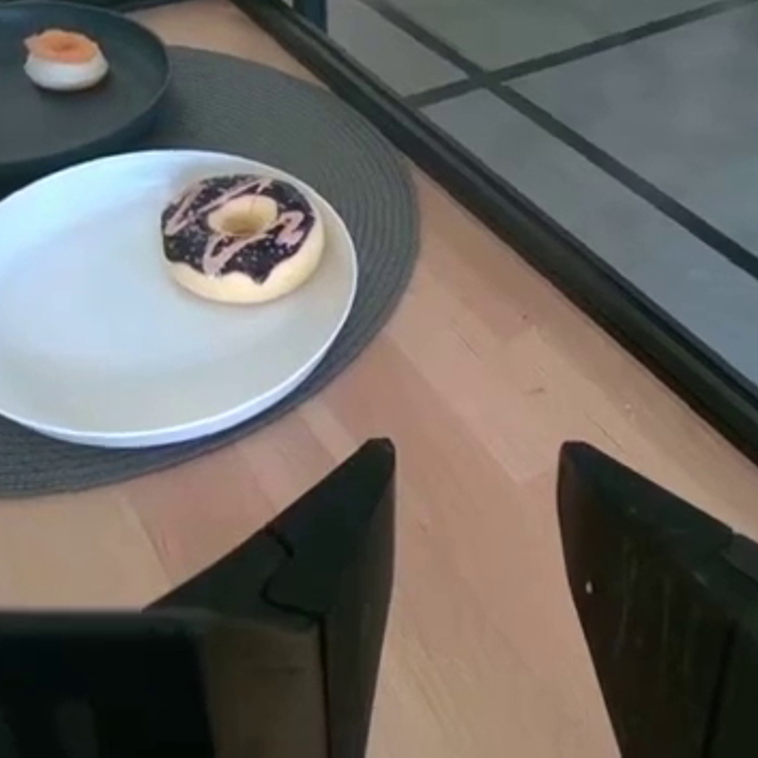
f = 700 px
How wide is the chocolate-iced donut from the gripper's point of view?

3.0 inches

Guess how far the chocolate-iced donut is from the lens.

13.9 inches

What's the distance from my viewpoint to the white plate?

12.7 inches

